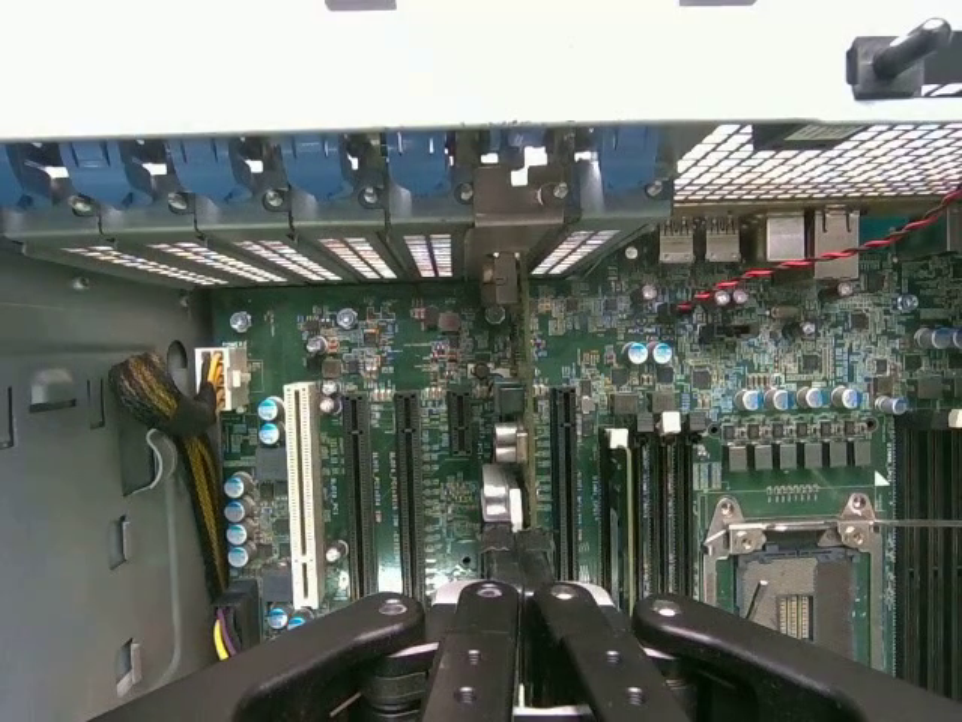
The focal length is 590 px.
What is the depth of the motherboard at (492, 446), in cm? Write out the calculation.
Actual size ~ 28.5 cm
Edge pixels: (223, 442), (929, 455)
Apparent size = sqrt((929 - 223)**2 + (455 - 442)**2) = 706 px
Distance = focal length * actual size / apparent size = 590 * 28.5 / 706 = 23.8 cm
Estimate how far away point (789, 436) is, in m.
0.240
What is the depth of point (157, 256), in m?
0.154
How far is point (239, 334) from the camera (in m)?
0.231
